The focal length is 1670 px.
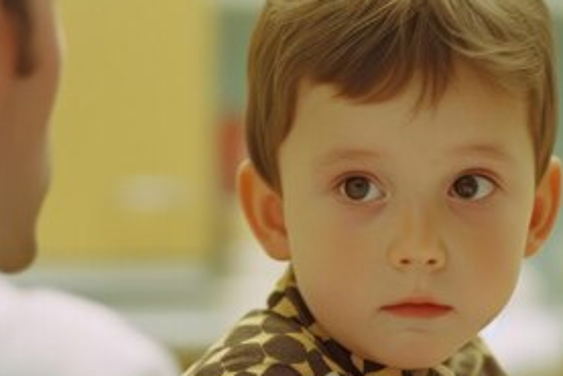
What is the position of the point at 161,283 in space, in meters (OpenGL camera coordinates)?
(-0.15, -0.12, -2.14)

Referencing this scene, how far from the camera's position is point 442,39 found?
66cm

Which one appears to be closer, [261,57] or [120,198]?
[261,57]

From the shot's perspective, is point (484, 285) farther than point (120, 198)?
No

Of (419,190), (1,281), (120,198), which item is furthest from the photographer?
(120,198)

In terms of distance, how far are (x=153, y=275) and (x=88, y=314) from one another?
1.70 m

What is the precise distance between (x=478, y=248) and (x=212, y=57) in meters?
1.73

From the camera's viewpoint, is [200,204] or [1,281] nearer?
[1,281]

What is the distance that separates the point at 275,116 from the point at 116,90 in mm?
1406

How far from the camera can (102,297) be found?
211 centimetres

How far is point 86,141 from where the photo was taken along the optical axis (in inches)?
81.4

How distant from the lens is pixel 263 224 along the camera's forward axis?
73 cm

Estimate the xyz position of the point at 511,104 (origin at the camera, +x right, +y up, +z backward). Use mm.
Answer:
(94, 34, -682)

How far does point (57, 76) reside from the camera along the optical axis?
524mm

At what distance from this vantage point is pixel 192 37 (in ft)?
6.98

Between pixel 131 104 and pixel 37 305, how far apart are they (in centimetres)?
166

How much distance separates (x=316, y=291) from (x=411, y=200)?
0.06m

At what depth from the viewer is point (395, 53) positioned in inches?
25.7

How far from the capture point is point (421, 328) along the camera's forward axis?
0.67 metres

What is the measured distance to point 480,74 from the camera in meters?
0.67

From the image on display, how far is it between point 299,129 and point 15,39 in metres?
0.22

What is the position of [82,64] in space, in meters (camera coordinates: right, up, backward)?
(-0.24, 0.15, -2.06)

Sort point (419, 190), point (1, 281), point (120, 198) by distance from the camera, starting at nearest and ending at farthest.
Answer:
1. point (1, 281)
2. point (419, 190)
3. point (120, 198)
